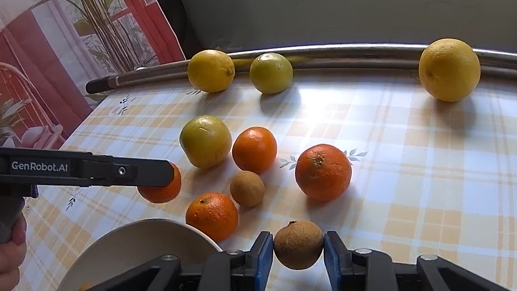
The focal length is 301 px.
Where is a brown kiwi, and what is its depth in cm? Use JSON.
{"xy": [298, 249], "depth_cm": 12.8}
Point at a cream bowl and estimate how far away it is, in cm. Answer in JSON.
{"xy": [138, 241], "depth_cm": 20.6}
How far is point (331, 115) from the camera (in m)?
0.273
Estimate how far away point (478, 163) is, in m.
0.191
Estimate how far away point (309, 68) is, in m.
0.336
